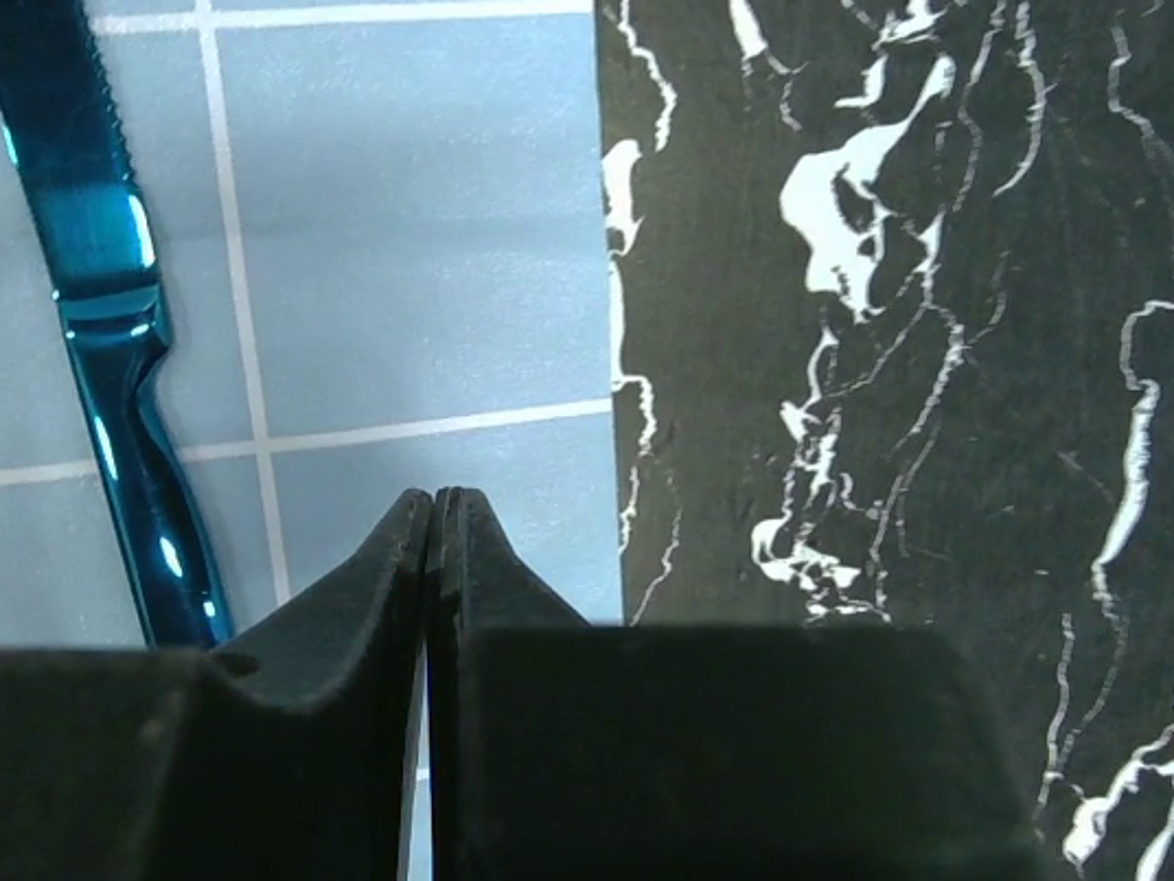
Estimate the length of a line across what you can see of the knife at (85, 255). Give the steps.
Real span ≈ 2.0 cm
Edges: (49, 266), (153, 237)
Span in the image = √((153 − 49)² + (266 − 237)²) = 108 px
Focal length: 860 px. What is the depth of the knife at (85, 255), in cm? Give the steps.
Distance from the camera = focal length × real span / span in the image = 860 × 2.0 / 108 = 15.9 cm
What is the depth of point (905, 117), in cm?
18.6
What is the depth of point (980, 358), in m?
0.203
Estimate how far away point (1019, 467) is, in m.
0.211
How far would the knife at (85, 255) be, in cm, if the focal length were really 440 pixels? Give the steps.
Distance from the camera = focal length × real span / span in the image = 440 × 2.0 / 108 = 8.1 cm
